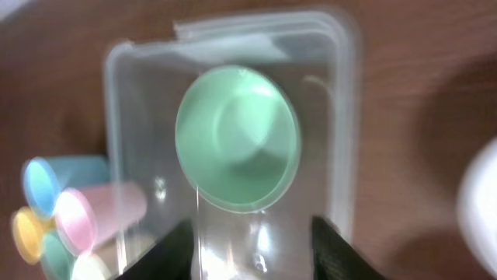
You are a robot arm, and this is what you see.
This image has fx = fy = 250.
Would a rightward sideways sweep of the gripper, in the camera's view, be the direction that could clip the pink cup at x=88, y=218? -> no
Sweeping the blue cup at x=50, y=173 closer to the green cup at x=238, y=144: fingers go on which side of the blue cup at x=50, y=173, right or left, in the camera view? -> left
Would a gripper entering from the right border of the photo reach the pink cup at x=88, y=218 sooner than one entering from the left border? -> no
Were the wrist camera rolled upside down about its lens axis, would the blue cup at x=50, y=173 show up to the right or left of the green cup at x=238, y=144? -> right
